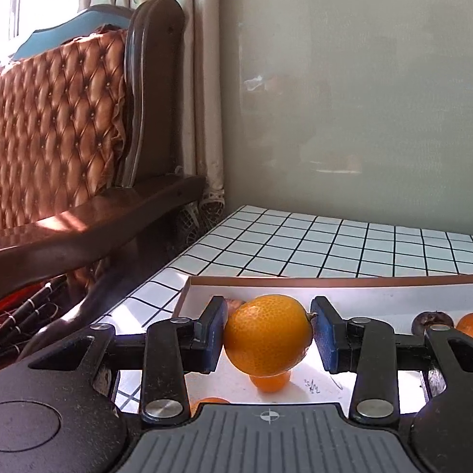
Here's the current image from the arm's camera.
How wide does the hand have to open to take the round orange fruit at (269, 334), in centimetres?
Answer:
3.3
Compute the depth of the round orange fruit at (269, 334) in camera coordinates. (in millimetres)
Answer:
123
